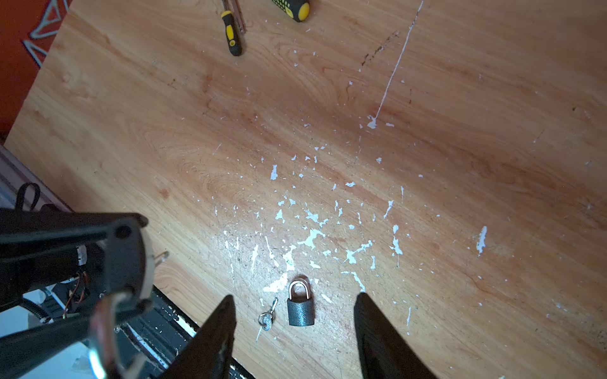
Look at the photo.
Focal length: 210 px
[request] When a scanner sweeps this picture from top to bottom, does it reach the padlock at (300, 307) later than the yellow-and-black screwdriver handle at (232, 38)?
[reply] Yes
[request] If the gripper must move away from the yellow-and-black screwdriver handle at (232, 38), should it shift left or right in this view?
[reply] Right
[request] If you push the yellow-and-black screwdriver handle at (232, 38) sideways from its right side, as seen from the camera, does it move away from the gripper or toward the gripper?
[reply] Away from the gripper
